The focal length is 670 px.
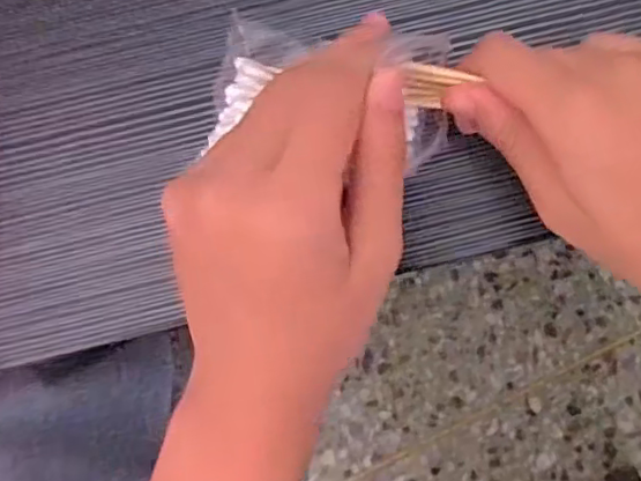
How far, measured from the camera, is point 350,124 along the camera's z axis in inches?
7.65

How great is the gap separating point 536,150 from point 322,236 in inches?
2.99

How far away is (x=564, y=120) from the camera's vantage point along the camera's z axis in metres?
0.198

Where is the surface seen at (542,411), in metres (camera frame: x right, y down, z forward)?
(0.236, 0.173, 0.721)

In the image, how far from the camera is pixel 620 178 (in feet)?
0.633

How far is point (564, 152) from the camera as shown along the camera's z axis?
0.200 metres

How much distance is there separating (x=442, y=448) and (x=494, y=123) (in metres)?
0.574

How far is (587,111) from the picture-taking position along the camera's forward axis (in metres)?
0.193

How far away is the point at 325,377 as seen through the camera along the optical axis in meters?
0.222

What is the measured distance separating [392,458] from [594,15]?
0.535m

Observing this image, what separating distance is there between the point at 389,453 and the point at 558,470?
0.571 ft

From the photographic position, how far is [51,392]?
1.101 feet

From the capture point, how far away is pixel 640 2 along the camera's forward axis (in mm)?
319

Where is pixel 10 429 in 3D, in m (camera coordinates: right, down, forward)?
(-0.128, 0.076, 0.319)

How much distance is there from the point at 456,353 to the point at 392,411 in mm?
90

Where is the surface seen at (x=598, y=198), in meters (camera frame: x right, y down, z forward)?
(0.086, -0.013, 0.198)

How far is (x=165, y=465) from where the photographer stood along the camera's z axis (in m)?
0.244
